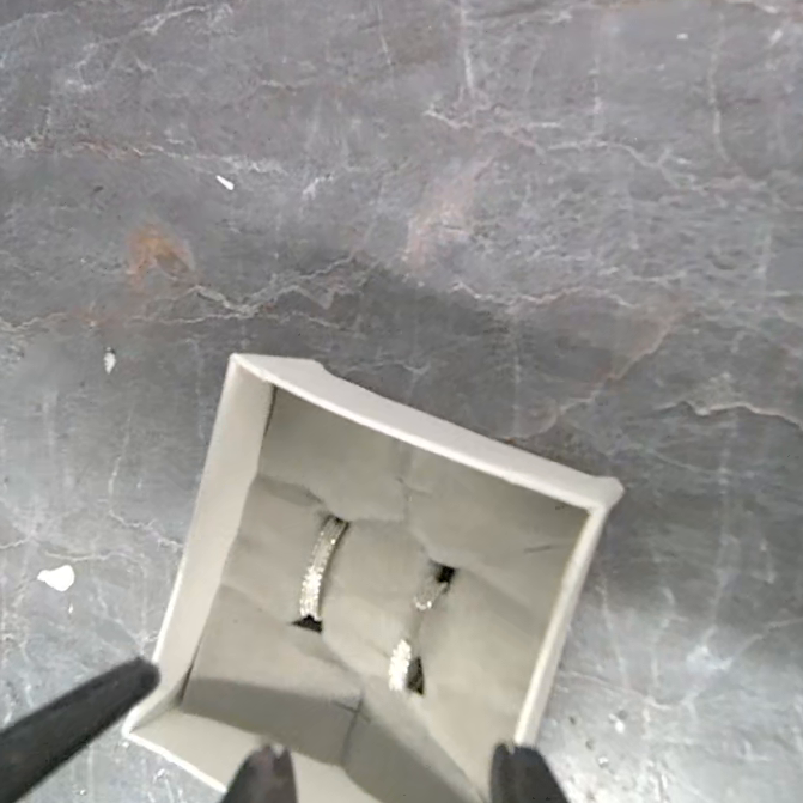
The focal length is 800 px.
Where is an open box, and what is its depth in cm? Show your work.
Position in the image: (214, 510)
Edges: (174, 585), (546, 709)
Size in the image = √((546 - 174)² + (709 - 585)²) = 392 px
True size ≈ 7.5 cm
Distance = focal length × true size / size in the image = 800 × 7.5 / 392 = 15.3 cm
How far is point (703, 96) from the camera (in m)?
0.155
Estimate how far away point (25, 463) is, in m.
0.214
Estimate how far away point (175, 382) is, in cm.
19.8
